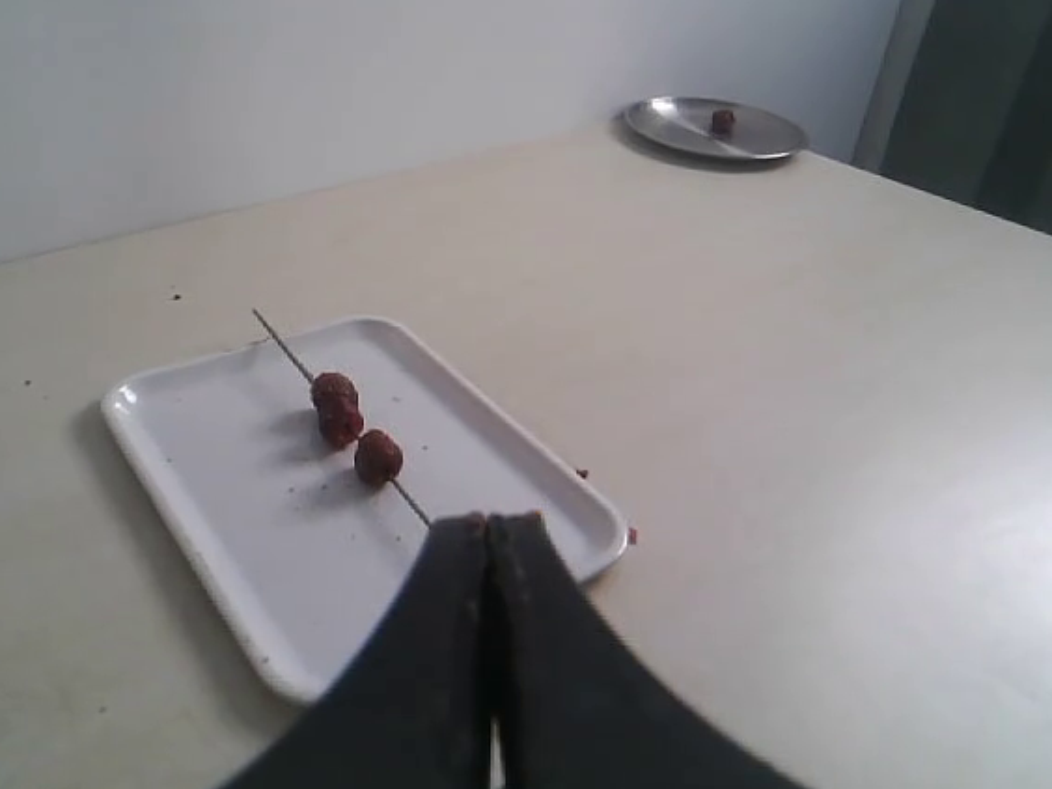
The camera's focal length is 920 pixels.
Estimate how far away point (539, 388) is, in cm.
57.8
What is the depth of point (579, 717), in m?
0.072
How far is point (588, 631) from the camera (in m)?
0.087
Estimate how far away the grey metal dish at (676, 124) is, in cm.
98.5
